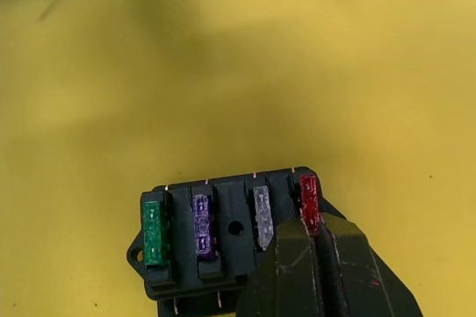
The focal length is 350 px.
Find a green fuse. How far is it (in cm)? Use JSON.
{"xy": [155, 252], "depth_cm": 10.6}
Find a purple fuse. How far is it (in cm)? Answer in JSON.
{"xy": [202, 216], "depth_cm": 11.0}
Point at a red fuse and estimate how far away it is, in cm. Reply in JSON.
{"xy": [307, 181], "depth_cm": 10.6}
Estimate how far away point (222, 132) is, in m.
0.14
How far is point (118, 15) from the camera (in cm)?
15.8
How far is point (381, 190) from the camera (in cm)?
14.0
